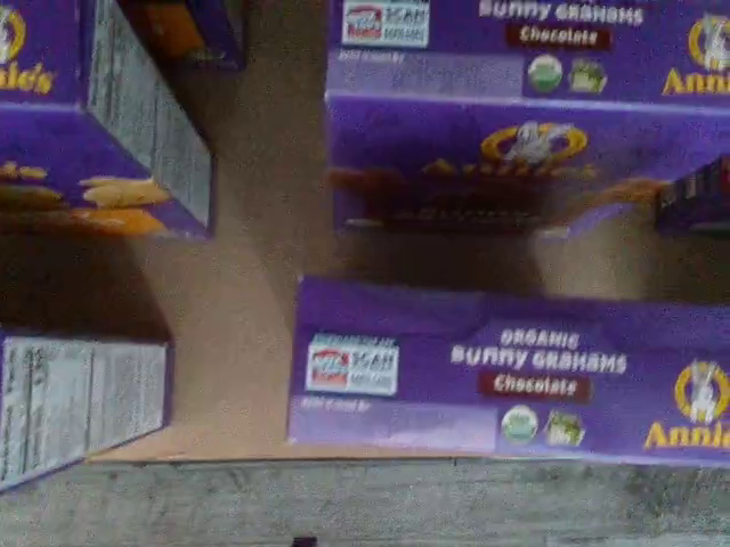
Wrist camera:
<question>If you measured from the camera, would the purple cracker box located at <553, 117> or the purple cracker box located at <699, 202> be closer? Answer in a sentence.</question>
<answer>The closer one is the purple cracker box located at <553, 117>.</answer>
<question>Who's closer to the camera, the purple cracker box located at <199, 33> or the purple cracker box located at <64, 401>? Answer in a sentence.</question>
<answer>The purple cracker box located at <64, 401> is nearer.</answer>
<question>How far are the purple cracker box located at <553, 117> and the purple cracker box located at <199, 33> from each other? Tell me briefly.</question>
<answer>About 21.6 cm.</answer>
